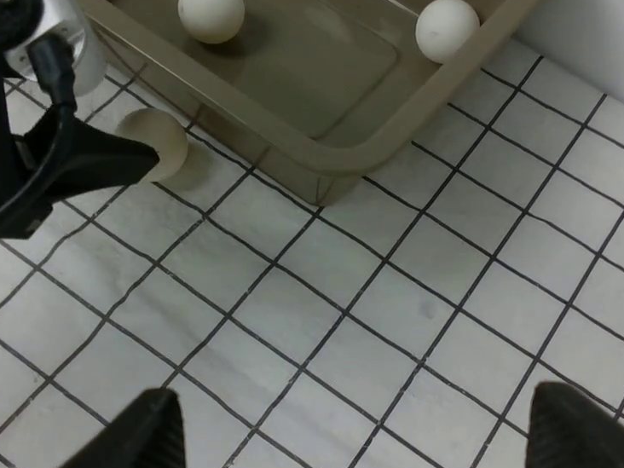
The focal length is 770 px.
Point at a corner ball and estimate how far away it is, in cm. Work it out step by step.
Pixel: (446, 28)
Opposite edges: (421, 52), (466, 3)
Size in the image = √((466 - 421)² + (52 - 3)²) = 67 px
True size ≈ 3.9 cm
Depth = focal length × true size / size in the image = 770 × 3.9 / 67 = 44.8 cm
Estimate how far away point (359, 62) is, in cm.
49.9
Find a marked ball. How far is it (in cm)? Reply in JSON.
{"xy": [211, 9], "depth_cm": 46.3}
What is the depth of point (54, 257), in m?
0.410
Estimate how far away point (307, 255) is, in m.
0.427
